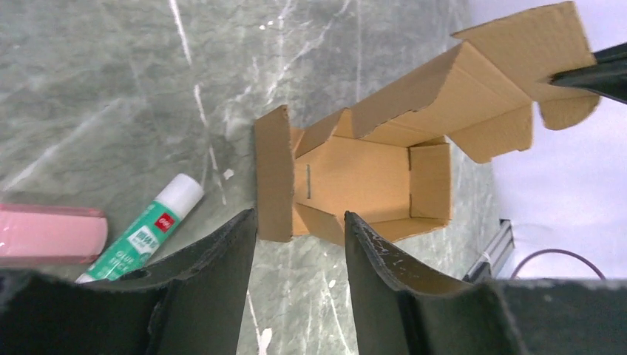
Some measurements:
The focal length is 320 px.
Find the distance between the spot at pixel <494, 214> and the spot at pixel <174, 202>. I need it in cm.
64.4 cm
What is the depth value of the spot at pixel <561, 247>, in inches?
25.8 in
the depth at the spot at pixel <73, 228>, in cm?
14.9 cm
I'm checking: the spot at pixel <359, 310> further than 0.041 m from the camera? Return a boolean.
true
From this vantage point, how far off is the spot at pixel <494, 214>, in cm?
64.1 cm
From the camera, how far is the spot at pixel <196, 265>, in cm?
8.4 cm
